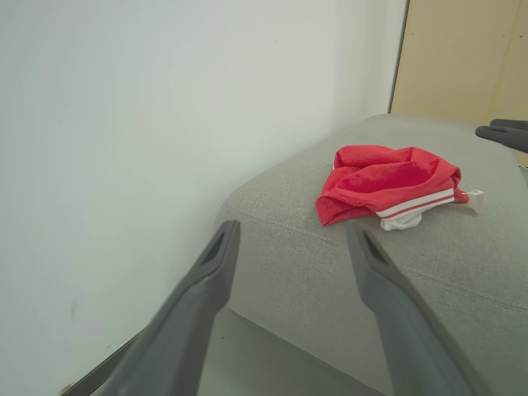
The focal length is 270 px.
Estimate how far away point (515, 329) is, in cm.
27.5
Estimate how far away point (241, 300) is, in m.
0.455
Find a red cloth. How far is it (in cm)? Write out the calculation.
Position in the image: (383, 176)
Edges: (323, 187), (454, 166)
Size in pixels = sqrt((454 - 323)**2 + (187 - 166)**2) = 133 px
Physical size ~ 17.8 cm
Depth = focal length * physical size / size in pixels = 270 * 17.8 / 133 = 36.1 cm
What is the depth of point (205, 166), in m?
0.563
